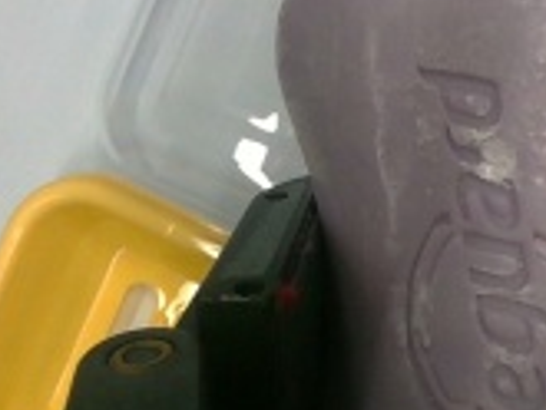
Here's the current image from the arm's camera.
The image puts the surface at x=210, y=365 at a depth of 7.7 centimeters.
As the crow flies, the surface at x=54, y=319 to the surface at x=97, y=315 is 1.1 centimeters.
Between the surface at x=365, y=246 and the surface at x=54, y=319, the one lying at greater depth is the surface at x=54, y=319.
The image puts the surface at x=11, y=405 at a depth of 21.4 centimeters.
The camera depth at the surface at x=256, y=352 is 7.5 centimeters.
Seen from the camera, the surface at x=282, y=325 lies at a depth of 7.6 centimeters.
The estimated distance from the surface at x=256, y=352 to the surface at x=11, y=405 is 16.0 centimeters.
